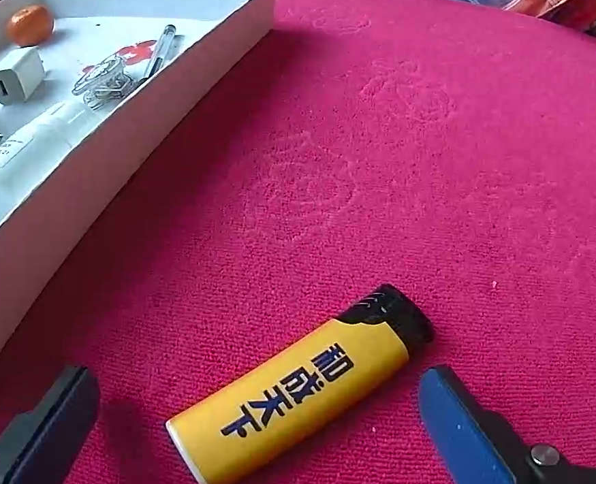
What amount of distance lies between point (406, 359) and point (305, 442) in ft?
0.123

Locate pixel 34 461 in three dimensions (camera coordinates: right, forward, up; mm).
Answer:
(-53, 65, -45)

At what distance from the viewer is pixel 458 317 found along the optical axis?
132mm

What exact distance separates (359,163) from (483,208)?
0.188ft

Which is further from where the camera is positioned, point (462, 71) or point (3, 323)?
point (462, 71)

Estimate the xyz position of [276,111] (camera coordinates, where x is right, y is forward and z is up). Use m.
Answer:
(-0.010, 0.203, 0.065)

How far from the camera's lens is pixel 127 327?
0.127 meters

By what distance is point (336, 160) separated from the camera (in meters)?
0.179

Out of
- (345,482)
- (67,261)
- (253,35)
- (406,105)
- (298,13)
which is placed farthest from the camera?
(298,13)

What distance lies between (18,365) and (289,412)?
0.093m

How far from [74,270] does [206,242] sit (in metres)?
0.051

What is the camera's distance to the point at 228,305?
134 mm

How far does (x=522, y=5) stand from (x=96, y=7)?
16.10 inches

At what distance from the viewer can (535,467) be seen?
2.57 inches

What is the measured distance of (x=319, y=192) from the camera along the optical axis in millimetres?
167

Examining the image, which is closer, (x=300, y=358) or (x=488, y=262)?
(x=300, y=358)

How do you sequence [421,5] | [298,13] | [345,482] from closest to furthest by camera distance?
[345,482] < [298,13] < [421,5]

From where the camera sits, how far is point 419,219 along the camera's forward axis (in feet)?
0.522

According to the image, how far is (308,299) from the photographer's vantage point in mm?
136

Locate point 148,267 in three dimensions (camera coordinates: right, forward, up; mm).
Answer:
(-53, 143, -9)

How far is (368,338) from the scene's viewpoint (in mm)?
115

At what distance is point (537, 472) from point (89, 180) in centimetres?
15.9

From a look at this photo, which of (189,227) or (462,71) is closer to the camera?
(189,227)
